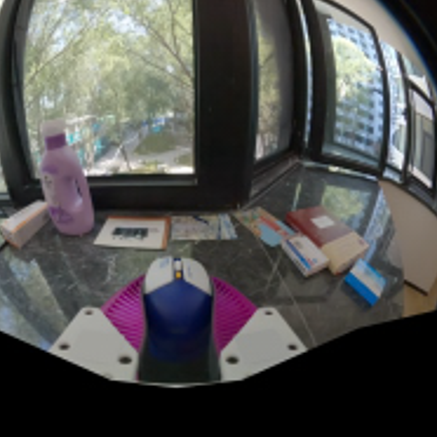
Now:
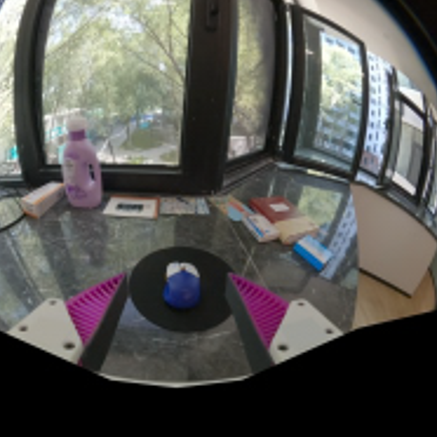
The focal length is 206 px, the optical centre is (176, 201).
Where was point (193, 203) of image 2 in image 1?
[215, 222]
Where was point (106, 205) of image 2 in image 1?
[101, 230]
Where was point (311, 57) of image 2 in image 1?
[326, 43]
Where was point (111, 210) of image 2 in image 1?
[106, 238]
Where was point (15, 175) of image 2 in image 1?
[1, 192]
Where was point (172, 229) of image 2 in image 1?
hidden
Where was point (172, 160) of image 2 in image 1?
[187, 166]
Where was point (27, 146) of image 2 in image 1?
[8, 160]
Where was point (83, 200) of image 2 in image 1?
[70, 226]
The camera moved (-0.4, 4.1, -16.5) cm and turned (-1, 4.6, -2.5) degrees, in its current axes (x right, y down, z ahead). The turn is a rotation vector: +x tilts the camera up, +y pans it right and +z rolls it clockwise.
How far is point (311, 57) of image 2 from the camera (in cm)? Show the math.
In image 1: (326, 43)
Lens distortion: too large to triangulate
Depth by eye ≈ 78.3 cm
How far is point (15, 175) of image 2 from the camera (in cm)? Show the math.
In image 1: (1, 192)
Lens distortion: too large to triangulate
Depth by eye ≈ 68.7 cm
